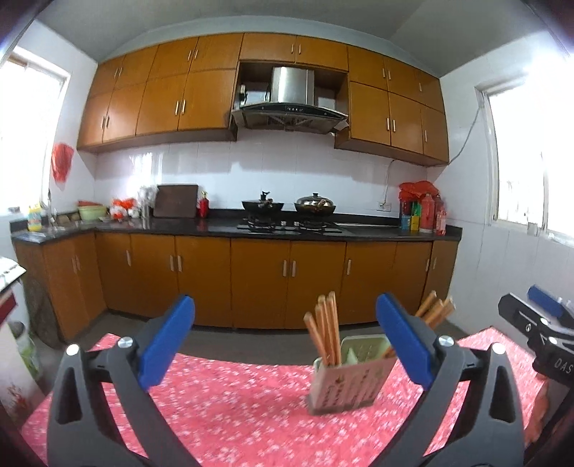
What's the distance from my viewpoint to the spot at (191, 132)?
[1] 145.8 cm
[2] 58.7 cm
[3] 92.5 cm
[1]
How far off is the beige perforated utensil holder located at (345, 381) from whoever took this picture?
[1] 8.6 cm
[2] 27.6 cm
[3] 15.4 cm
[2]
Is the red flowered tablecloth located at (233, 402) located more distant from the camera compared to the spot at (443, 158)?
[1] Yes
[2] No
[2]
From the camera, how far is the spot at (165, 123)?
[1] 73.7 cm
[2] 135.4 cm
[2]
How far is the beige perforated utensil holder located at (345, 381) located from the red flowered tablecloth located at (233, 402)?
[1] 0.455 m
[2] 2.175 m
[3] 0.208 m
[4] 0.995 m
[3]
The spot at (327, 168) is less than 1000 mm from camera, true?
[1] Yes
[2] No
[2]
